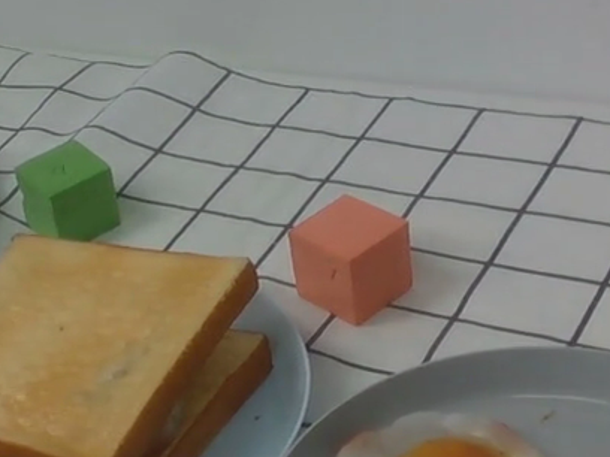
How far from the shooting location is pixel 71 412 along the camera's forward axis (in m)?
0.48

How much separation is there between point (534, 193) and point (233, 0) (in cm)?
21.2

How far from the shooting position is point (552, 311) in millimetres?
564

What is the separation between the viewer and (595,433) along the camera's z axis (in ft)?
1.64

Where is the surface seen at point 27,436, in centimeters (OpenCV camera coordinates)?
(-9.9, 7.5, 47.7)

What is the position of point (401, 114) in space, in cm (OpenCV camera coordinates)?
(4.8, -5.8, 70.7)

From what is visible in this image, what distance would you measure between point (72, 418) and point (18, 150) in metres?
0.29

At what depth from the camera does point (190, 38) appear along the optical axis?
2.543 feet

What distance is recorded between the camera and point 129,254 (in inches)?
21.65

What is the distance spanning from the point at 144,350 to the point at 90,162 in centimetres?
16.9

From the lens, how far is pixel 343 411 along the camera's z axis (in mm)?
499

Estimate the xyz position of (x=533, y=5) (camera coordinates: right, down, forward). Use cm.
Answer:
(10.7, -10.5, 67.2)

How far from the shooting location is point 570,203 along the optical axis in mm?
624

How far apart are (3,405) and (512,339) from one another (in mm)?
203

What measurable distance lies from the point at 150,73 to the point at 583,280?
29.3cm

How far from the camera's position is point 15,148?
28.95 inches

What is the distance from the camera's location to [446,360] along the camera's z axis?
0.51 metres
